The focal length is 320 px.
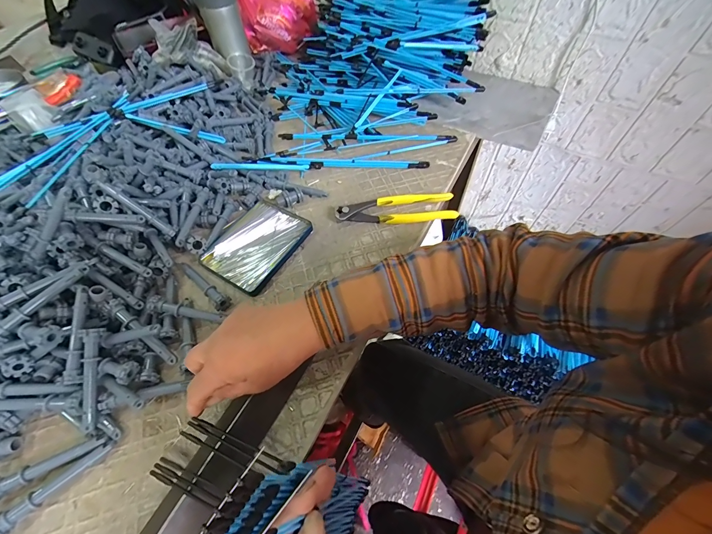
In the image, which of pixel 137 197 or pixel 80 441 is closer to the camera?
pixel 80 441

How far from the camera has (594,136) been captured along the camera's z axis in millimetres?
597

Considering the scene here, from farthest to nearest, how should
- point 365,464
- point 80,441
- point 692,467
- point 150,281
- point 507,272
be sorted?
point 365,464
point 150,281
point 80,441
point 507,272
point 692,467

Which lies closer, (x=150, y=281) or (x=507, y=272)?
(x=507, y=272)

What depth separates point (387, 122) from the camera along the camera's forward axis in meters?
0.56

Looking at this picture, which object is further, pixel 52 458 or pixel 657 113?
pixel 657 113

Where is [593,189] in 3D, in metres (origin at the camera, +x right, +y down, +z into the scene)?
(0.503, -0.163, 0.674)

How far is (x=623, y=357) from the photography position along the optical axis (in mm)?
212

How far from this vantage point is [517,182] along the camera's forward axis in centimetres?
76.5

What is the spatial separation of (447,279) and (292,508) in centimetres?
20.5

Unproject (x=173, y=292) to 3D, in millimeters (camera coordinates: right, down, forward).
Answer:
(-222, 31, 388)

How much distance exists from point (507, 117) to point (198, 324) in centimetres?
58.8

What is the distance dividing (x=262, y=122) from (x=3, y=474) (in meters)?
0.54

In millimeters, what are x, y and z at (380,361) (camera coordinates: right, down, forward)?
(40, 151, 509)

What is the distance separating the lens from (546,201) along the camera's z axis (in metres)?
0.76

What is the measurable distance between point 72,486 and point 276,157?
1.468ft

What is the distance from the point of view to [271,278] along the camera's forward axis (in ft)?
1.32

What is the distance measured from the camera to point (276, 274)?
1.330 feet

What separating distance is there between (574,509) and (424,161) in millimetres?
441

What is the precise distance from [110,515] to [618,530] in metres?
0.37

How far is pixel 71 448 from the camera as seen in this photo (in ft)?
0.99

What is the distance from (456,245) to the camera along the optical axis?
0.976ft

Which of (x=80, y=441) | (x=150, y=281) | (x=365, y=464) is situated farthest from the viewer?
(x=365, y=464)
